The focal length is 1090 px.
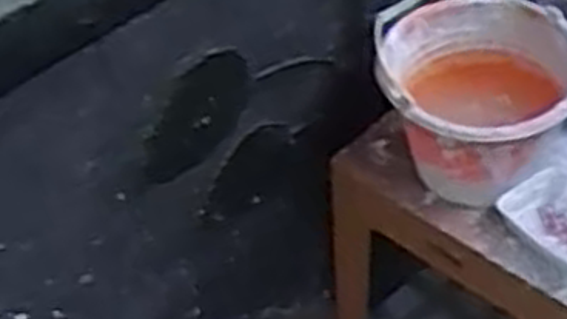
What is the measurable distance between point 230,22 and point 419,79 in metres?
0.331

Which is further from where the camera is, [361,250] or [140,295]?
[361,250]

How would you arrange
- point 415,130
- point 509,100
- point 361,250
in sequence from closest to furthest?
point 415,130
point 509,100
point 361,250

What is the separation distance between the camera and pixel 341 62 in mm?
1529

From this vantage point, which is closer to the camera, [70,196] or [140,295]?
[70,196]

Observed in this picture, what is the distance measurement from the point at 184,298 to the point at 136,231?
180 mm

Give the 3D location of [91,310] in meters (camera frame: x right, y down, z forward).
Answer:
(-0.245, 0.194, 1.406)

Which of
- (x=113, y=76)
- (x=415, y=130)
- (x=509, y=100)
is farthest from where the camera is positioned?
(x=509, y=100)

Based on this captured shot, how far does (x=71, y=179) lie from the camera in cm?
127.2

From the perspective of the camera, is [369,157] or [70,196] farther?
[369,157]

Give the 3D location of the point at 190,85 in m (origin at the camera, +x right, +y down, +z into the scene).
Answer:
(-0.113, -0.090, 1.351)

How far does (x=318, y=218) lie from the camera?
1.720 metres

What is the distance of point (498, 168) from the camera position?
140.6cm

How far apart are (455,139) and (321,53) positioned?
237 mm

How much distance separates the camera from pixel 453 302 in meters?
1.899

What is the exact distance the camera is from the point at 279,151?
1547 millimetres

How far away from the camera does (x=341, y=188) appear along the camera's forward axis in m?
1.647

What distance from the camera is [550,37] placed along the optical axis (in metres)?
1.497

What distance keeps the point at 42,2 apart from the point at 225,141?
1.297ft

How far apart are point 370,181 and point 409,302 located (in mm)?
393

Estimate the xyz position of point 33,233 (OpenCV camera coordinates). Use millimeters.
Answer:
(-288, 85, 1272)

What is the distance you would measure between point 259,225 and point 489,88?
1.266 ft

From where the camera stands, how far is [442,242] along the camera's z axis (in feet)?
4.830
